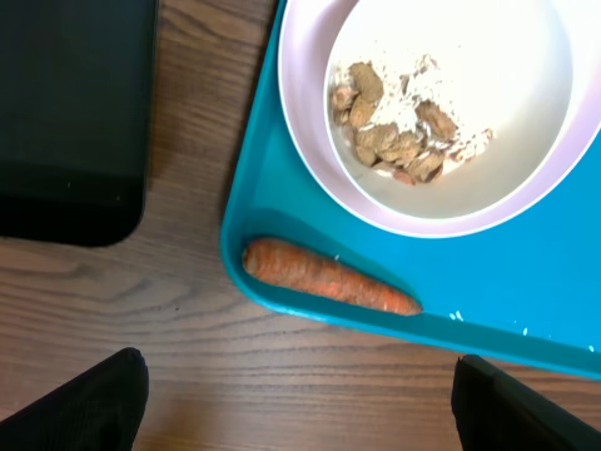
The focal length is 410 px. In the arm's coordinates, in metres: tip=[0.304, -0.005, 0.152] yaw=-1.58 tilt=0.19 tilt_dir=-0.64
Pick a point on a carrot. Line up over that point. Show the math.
Carrot: at (282, 264)
Spot straight below the gripper: (270, 204)
Error right in the picture ≈ 0.005 m
Error up in the picture ≈ -0.029 m
Picture right, in the arm's axes = (cos(yaw), sin(yaw)) = (cos(-1.58), sin(-1.58)) = (-0.009, -1.000)
Picture up, in the arm's axes = (-sin(yaw), cos(yaw)) = (1.000, -0.009)
Move = error right × picture right + error up × picture up = 0.005 × (-0.009, -1.000) + (-0.029) × (1.000, -0.009) = (-0.029, -0.005) m
Goal = tip + move = (0.304, -0.005) + (-0.029, -0.005) = (0.275, -0.010) m
Length of the move = √((-0.029)² + (-0.005)²) = 0.029 m
Lined up before moving (within 0.02 m)? 0.029 ≥ 0.02, so no
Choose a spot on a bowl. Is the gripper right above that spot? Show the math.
Bowl: at (571, 93)
Spot straight below the gripper: (270, 204)
Error right in the picture ≈ 0.141 m
Error up in the picture ≈ 0.066 m
Picture right, in the arm's axes = (cos(yaw), sin(yaw)) = (cos(-1.58), sin(-1.58)) = (-0.009, -1.000)
Picture up, in the arm's axes = (-sin(yaw), cos(yaw)) = (1.000, -0.009)
Move = error right × picture right + error up × picture up = 0.141 × (-0.009, -1.000) + 0.066 × (1.000, -0.009) = (0.065, -0.142) m
Goal = tip + move = (0.304, -0.005) + (0.065, -0.142) = (0.369, -0.147) m
Length of the move = √(0.065² + (-0.142)²) = 0.156 m
Lined up (within 0.02 m)? 0.156 ≥ 0.02, so no
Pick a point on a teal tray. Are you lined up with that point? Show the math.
Teal tray: at (569, 286)
Spot straight below the gripper: (270, 204)
Error right in the picture ≈ 0.212 m
Error up in the picture ≈ -0.063 m
Picture right, in the arm's axes = (cos(yaw), sin(yaw)) = (cos(-1.58), sin(-1.58)) = (-0.009, -1.000)
Picture up, in the arm's axes = (-sin(yaw), cos(yaw)) = (1.000, -0.009)
Move = error right × picture right + error up × picture up = 0.212 × (-0.009, -1.000) + (-0.063) × (1.000, -0.009) = (-0.065, -0.211) m
Goal = tip + move = (0.304, -0.005) + (-0.065, -0.211) = (0.239, -0.216) m
Length of the move = √((-0.065)² + (-0.211)²) = 0.221 m
Lined up (within 0.02 m)? 0.221 ≥ 0.02, so no
